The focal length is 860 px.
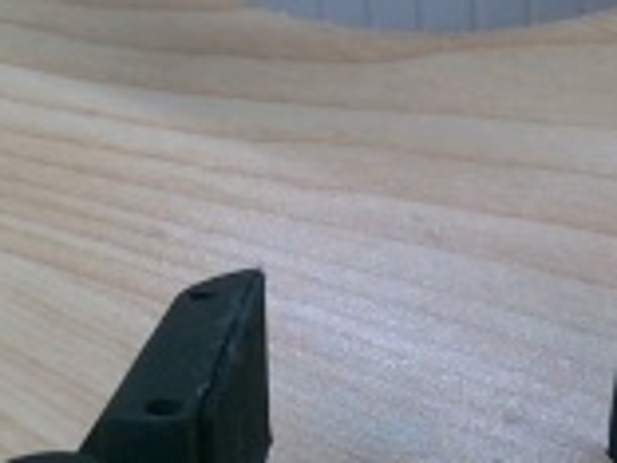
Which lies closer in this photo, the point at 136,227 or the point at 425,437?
the point at 425,437

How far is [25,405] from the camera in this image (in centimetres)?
13.4

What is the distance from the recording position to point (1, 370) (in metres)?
0.139

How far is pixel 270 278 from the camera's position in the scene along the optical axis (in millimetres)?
139

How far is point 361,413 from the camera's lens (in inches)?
4.80

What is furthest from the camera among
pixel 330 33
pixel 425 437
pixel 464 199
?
pixel 330 33

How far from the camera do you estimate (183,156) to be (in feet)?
0.523

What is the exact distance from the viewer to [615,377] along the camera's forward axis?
0.117 metres

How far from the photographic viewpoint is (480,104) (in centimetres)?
15.3

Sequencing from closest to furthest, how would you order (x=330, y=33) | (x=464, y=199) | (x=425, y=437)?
(x=425, y=437) → (x=464, y=199) → (x=330, y=33)

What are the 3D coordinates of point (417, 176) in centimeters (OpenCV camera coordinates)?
(1.9, -0.9, 14.6)

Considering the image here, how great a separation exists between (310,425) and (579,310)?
4.3 centimetres

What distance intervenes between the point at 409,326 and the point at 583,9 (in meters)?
0.073

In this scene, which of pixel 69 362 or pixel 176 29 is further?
pixel 176 29

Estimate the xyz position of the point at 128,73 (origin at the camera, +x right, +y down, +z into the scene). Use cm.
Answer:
(-3.5, -3.1, 17.6)

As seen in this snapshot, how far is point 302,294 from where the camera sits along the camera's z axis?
13.6cm

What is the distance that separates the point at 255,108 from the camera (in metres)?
0.163

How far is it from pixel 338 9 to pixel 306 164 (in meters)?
0.036

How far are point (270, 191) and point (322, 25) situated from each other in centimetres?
4.2

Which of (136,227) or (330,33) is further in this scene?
(330,33)

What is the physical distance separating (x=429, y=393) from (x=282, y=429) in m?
0.022

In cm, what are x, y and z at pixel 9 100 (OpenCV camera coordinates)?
(-5.9, -2.5, 17.8)
